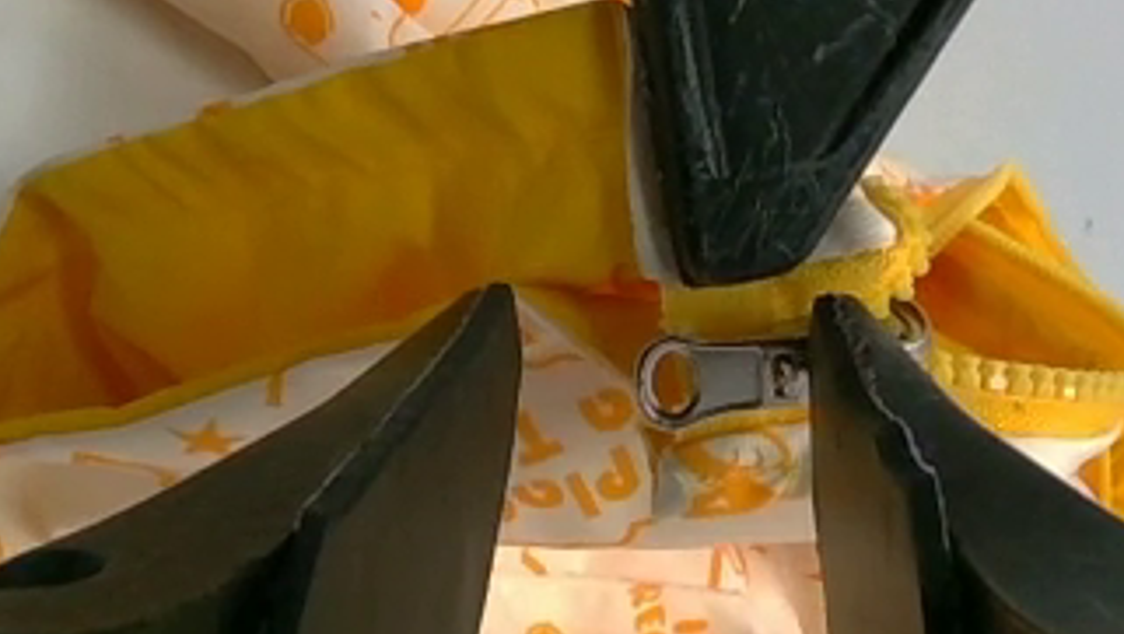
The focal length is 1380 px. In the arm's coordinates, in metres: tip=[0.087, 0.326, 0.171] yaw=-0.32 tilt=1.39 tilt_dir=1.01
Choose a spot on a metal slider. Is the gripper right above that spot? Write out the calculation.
Metal slider: pixel (688, 380)
Where the gripper would land: (133, 436)
Offset right in the picture ≈ 0.013 m
Offset up in the picture ≈ -0.003 m
Picture right, in the arm's axes = (cos(yaw), sin(yaw)) = (cos(-0.32), sin(-0.32)) = (0.949, -0.315)
Picture up, in the arm's axes = (-sin(yaw), cos(yaw)) = (0.315, 0.949)
Move = offset right × picture right + offset up × picture up = 0.013 × (0.949, -0.315) + (-0.003) × (0.315, 0.949) = (0.011, -0.007) m
Goal = tip + move = (0.087, 0.326) + (0.011, -0.007) = (0.098, 0.319) m
Distance to move = √(0.011² + (-0.007)²) = 0.013 m
Lined up (within 0.02 m)? 0.013 < 0.02, so yes
